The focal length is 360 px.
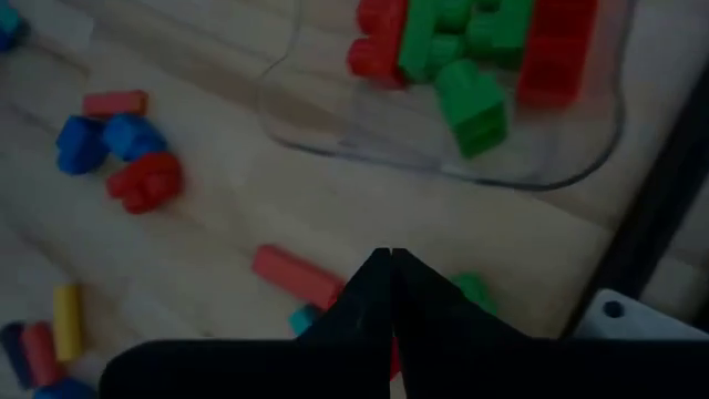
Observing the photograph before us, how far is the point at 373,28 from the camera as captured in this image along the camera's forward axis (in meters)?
0.25

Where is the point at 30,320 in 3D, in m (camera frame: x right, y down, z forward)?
(-0.382, 0.140, 0.417)

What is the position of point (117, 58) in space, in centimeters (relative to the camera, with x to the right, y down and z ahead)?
(-25.7, -15.3, 38.2)

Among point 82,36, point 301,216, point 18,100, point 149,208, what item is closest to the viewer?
point 301,216

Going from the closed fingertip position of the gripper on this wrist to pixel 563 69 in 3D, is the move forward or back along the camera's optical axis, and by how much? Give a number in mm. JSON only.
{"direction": "forward", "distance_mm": 92}

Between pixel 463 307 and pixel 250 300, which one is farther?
pixel 250 300

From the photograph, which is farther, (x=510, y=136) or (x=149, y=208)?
(x=149, y=208)

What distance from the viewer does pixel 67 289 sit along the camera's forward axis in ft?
1.24

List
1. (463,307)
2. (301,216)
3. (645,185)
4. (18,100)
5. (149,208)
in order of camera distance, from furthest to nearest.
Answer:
(18,100) > (149,208) > (301,216) > (645,185) > (463,307)

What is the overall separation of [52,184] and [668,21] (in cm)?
58.3

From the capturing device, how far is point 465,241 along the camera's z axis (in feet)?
0.83

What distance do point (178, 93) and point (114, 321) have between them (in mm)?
244

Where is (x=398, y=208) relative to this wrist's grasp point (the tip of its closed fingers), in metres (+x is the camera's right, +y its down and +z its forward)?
(0.020, -0.012, 0.163)

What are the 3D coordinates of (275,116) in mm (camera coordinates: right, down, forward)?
(-71, -73, 312)

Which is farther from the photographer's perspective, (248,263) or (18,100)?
(18,100)

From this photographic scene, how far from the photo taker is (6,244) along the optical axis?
17.24 inches

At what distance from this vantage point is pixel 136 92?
1.176 ft

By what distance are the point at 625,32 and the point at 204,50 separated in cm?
33.9

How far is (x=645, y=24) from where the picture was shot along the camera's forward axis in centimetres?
22.3

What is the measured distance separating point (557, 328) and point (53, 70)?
57.2cm

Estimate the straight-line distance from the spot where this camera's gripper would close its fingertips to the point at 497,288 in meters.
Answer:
0.17

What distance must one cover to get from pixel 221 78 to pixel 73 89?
209mm

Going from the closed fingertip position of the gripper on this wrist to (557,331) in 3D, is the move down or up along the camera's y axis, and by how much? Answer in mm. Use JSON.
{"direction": "down", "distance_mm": 67}

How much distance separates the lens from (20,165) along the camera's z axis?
1.423ft

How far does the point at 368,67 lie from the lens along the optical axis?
24.9cm

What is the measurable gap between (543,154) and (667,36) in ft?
0.32

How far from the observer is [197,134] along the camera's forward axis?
34.1 centimetres
